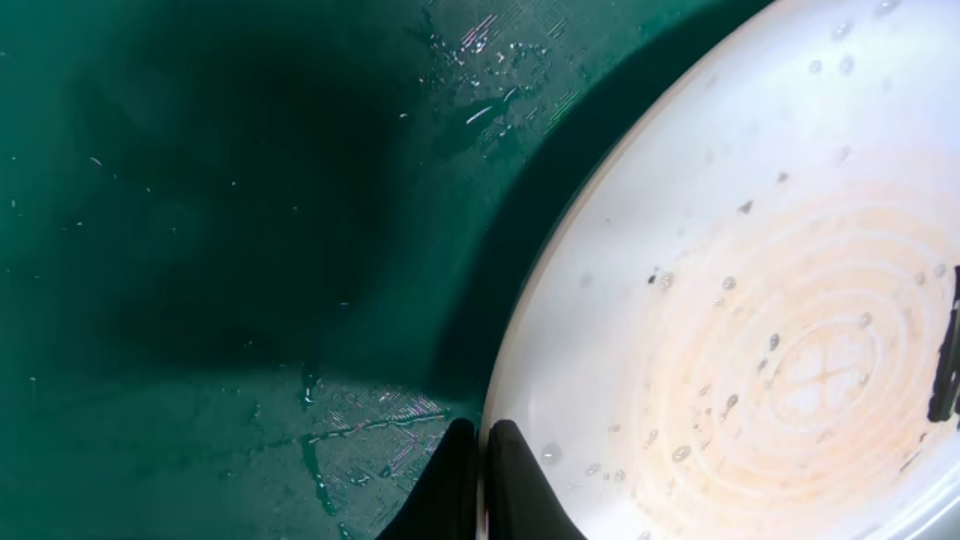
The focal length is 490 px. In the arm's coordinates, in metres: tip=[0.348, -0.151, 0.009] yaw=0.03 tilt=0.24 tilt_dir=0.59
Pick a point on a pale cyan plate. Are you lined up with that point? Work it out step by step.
Pale cyan plate: pixel (780, 300)
Spot straight below the gripper: (466, 405)
Offset right in the image ≈ 0.072 m
Offset up in the image ≈ 0.021 m
Image right, in the arm's axes = (cos(yaw), sin(yaw)) = (cos(0.03), sin(0.03)) = (1.000, 0.030)
Image up, in the arm's axes = (-sin(yaw), cos(yaw)) = (-0.030, 1.000)
Move = offset right × image right + offset up × image up = 0.072 × (1.000, 0.030) + 0.021 × (-0.030, 1.000) = (0.071, 0.023) m
New position = tip + move = (0.348, -0.151) + (0.071, 0.023) = (0.419, -0.128) m
Distance to move = √(0.071² + 0.023²) = 0.075 m
Lined up (within 0.02 m)? 0.075 ≥ 0.02, so no
